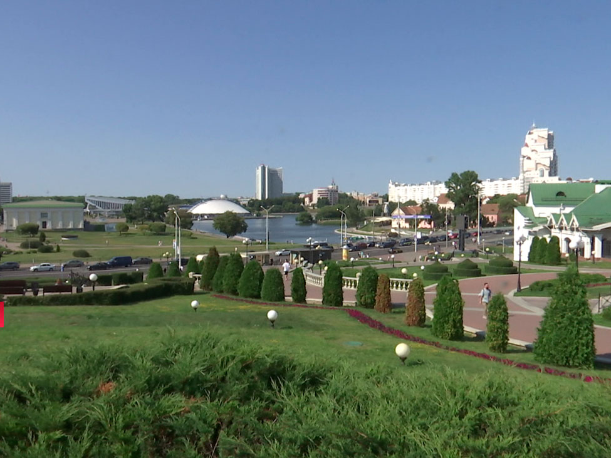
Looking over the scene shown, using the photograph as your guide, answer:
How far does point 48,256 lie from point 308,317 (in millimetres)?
46362

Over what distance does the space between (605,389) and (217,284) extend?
21.2 m

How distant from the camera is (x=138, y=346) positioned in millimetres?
7288

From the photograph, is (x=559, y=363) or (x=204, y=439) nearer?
(x=204, y=439)

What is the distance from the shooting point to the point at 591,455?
4.79m

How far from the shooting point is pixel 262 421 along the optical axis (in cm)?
598

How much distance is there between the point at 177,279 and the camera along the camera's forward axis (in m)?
26.1

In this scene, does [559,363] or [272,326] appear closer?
[559,363]

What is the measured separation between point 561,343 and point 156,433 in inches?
381

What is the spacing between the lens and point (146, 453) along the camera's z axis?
537cm

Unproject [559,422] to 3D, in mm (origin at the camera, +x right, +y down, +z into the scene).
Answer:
(2484, 1897, 5370)

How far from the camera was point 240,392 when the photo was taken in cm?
628

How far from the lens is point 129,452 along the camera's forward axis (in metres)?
5.22

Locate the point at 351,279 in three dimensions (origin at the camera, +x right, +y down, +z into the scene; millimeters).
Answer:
(2354, 2622, 28190)

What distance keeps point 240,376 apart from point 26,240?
245 ft

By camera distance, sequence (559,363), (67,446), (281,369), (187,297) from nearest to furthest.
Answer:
(67,446)
(281,369)
(559,363)
(187,297)

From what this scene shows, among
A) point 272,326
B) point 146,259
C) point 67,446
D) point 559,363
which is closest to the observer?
point 67,446

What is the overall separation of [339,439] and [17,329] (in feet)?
38.5

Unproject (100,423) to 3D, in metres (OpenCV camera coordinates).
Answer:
(-2.12, 2.01, 5.63)

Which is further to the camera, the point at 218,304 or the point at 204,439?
the point at 218,304

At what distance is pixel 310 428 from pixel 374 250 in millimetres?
57400

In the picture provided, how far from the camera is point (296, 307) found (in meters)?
21.1

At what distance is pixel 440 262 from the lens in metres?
41.2
